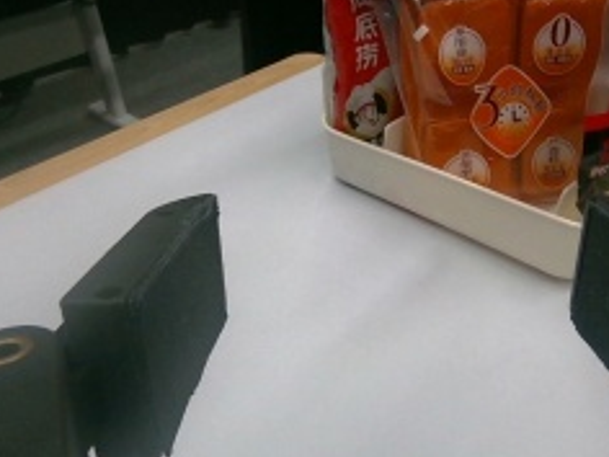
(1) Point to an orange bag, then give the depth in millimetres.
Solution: 504,89, 368 mm
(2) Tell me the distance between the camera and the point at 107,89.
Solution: 1856 mm
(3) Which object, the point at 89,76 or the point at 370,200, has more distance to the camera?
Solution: The point at 89,76
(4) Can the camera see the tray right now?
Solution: Yes
